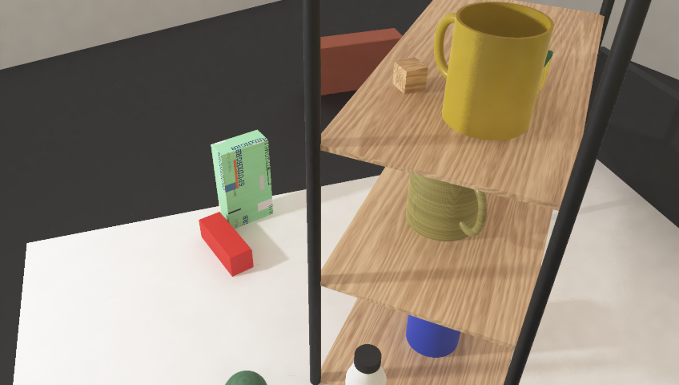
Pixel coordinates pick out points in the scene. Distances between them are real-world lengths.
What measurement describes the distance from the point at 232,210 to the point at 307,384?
1.104 feet

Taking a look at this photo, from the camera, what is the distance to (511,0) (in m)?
0.86

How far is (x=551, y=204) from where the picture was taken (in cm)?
49.4

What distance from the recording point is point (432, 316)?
63.2 cm

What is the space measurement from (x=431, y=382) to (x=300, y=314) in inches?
8.36

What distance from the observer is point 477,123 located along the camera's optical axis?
560 mm

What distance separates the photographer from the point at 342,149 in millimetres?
550

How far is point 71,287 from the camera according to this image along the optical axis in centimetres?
90.8

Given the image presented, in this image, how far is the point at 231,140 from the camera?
3.127 ft

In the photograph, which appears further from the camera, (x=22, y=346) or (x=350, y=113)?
(x=22, y=346)

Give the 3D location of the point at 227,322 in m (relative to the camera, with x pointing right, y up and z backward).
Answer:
(-0.162, -0.187, -0.861)

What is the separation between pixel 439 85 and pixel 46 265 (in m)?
0.68

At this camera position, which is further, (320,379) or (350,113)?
(320,379)

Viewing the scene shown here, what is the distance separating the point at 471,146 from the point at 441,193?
0.13 metres

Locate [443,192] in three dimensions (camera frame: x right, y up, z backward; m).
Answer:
(0.120, 0.000, -0.681)

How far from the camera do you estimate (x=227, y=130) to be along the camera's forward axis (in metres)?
2.73

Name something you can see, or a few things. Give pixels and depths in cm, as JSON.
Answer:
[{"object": "block", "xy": [226, 244], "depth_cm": 93.1}, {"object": "cube", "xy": [410, 75], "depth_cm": 62.4}, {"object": "mug", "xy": [492, 67], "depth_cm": 52.3}, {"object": "box", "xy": [243, 178], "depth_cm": 97.1}]

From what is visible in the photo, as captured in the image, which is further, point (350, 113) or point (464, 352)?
point (464, 352)
